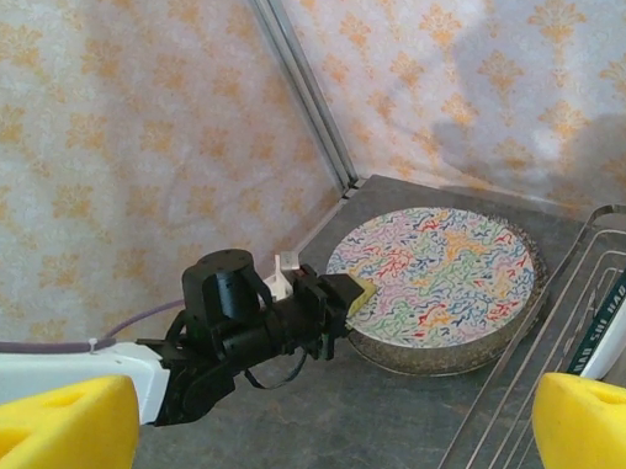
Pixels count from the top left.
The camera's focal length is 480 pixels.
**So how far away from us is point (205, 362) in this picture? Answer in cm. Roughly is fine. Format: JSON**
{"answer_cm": 45}

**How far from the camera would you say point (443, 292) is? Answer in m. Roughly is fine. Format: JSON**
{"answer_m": 0.58}

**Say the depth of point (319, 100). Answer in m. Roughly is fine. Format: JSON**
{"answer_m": 0.84}

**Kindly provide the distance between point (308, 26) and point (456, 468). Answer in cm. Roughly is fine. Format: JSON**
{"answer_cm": 63}

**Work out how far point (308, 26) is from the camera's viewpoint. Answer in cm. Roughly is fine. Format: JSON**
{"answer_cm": 74}

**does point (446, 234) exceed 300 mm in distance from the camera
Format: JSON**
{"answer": true}

